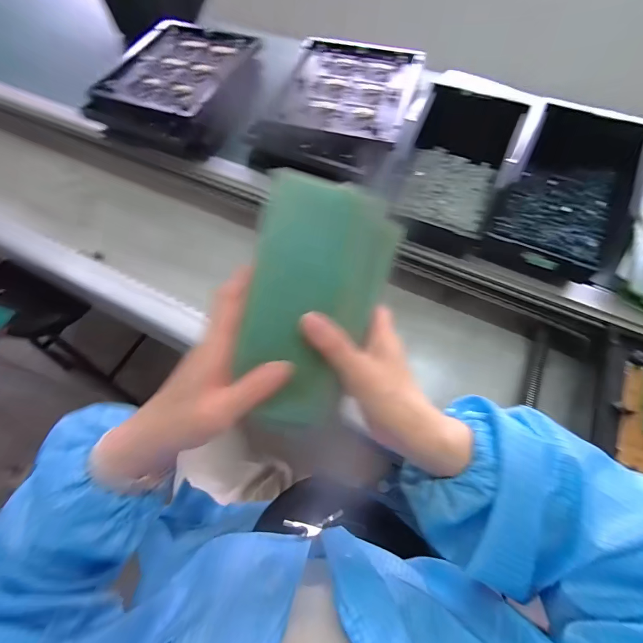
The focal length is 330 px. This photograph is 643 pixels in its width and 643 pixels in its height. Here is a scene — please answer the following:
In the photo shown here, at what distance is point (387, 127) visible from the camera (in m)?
0.534

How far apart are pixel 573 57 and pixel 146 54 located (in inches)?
38.39

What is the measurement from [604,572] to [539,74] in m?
1.095

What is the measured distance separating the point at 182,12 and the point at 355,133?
68.4 centimetres

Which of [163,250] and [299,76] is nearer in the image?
[299,76]

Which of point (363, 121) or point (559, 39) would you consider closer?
point (363, 121)

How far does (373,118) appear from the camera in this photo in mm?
555

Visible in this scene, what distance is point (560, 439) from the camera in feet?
0.775

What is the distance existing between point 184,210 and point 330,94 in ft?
1.332

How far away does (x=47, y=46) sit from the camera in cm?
95.5

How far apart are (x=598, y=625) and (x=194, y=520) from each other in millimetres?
461

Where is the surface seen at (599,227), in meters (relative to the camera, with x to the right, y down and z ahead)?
(0.385, -0.130, 0.457)

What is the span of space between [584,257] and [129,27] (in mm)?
1098

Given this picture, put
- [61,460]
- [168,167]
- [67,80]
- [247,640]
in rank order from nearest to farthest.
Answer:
[247,640], [61,460], [168,167], [67,80]

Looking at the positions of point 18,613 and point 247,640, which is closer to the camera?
point 247,640

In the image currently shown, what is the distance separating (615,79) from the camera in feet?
2.452

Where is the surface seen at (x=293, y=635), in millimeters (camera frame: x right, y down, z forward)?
(-19, 216, 227)

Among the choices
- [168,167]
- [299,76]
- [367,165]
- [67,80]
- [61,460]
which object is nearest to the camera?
[61,460]

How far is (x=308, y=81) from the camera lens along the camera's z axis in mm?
602

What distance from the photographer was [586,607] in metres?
0.214

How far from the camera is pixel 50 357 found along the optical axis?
1.123 m

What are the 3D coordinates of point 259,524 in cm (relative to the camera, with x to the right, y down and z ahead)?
(-8.4, 27.3, 44.4)

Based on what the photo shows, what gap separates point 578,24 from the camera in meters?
0.770
